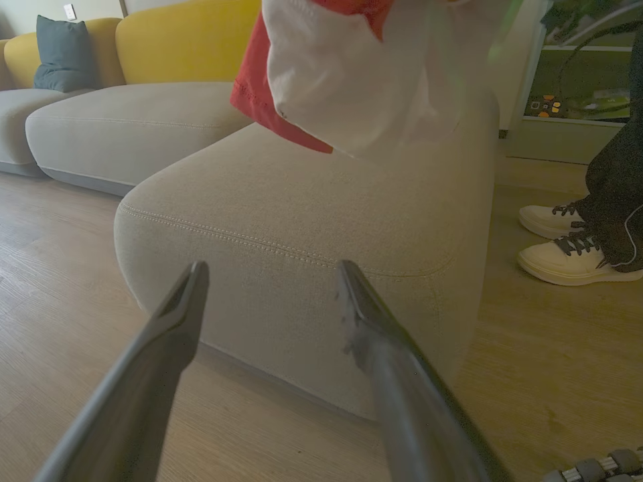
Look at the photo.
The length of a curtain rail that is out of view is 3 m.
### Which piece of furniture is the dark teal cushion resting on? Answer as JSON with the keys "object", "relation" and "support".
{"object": "dark teal cushion", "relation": "on", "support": "sofa"}

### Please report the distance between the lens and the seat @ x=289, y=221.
16.5 inches.

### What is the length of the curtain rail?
It is 3 m.

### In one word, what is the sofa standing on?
Floor

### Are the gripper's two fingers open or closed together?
The gripper's two fingers are open, with a gap between them.

